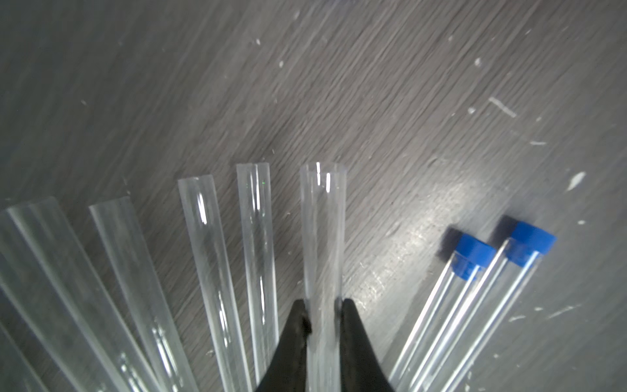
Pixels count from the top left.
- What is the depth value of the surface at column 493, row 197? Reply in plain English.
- Depth: 11.8 cm.
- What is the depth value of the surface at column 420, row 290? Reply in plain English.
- Depth: 12.6 cm.
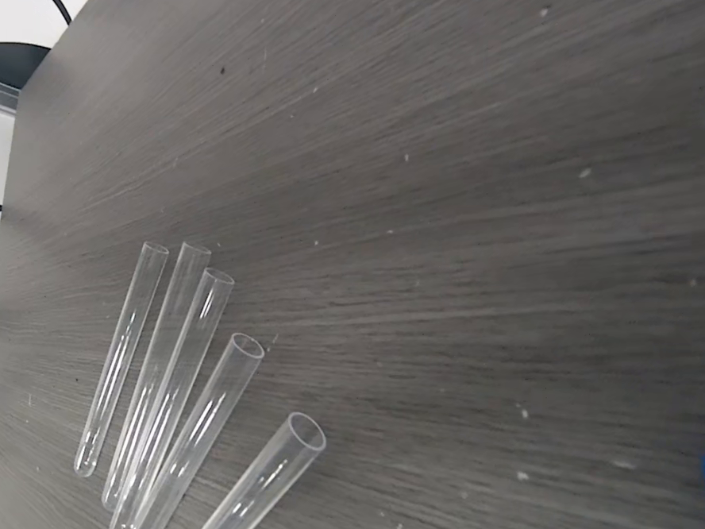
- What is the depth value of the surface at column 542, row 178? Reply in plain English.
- Depth: 16.6 cm.
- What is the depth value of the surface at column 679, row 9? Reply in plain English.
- Depth: 15.5 cm.
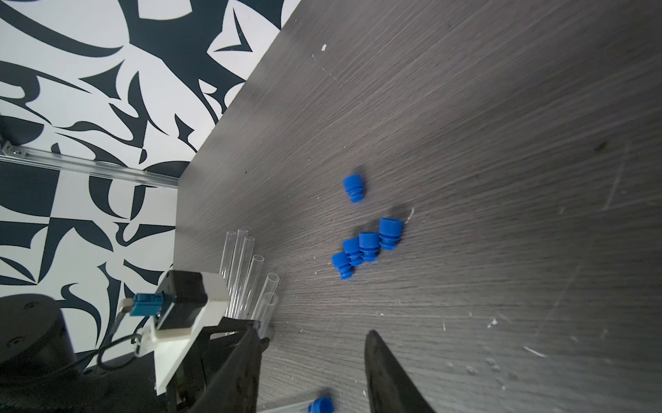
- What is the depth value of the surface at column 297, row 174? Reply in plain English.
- Depth: 28.9 cm.
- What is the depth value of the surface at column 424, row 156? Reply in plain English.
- Depth: 16.9 cm.
